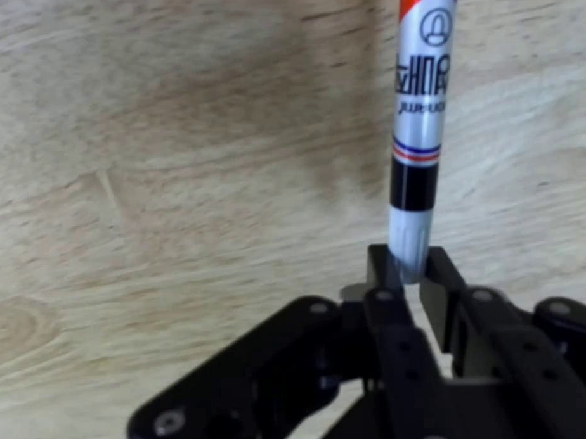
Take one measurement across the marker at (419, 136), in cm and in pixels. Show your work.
Physical span ≈ 1.4 cm
Endpoints: (393, 135), (441, 138)
Apparent span = √((441 - 393)² + (138 - 135)²) = 48 px
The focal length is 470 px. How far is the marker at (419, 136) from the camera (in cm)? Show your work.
Distance = focal length · physical span / apparent span = 470 · 1.4 / 48 = 13.7 cm
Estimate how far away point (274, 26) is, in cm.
17.5
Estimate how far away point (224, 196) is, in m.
0.205
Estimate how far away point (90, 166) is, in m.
0.196
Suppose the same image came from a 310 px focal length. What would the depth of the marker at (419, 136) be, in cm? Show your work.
Distance = focal length · physical span / apparent span = 310 · 1.4 / 48 = 9.0 cm
